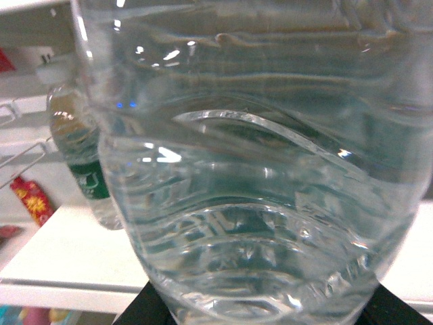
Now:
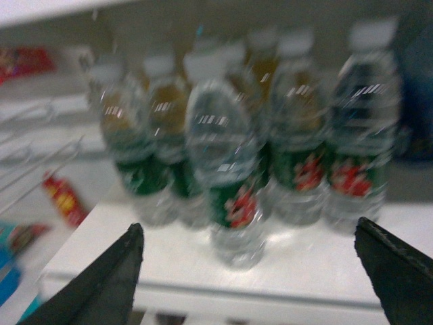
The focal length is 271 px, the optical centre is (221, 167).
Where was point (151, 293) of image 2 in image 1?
[105, 297]
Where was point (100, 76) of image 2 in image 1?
[46, 77]
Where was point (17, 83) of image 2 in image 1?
out of view
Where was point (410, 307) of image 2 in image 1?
on the gripper
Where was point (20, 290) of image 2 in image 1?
out of view
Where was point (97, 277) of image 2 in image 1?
on the gripper
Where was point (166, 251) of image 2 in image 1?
[124, 254]
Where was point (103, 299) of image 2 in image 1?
on the gripper
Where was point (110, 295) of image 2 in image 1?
on the gripper
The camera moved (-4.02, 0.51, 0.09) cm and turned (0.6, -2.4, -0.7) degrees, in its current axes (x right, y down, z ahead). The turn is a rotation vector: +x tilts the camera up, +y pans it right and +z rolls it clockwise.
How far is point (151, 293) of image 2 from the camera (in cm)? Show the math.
Match in image 1: (105, 297)
Lens distortion: small
With the camera's turn undone = (105, 297) rotated by (-0.6, 2.4, 0.7) degrees = (116, 297)
Shift in x = 116 − 151 = -35 px
Pixels from centre = 116 − 221 = -105 px
Depth = (focal length × move right − pixels from centre × move ahead) ÷ shift = (271 × (-4.02) − (-105) × 0.09) ÷ (-35) = (-1089.42 − (-9.45)) ÷ (-35) = -1079.97 ÷ (-35) = 30.9 cm
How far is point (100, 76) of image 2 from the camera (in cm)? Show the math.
Match in image 1: (46, 77)
Lens distortion: small
With the camera's turn undone = (46, 77) rotated by (-0.6, 2.4, 0.7) degrees = (63, 80)
Shift in x = 63 − 100 = -37 px
Pixels from centre = 63 − 221 = -158 px
Depth = (focal length × move right − pixels from centre × move ahead) ÷ shift = (271 × (-4.02) − (-158) × 0.09) ÷ (-37) = (-1089.42 − (-14.22)) ÷ (-37) = -1075.2 ÷ (-37) = 29.1 cm
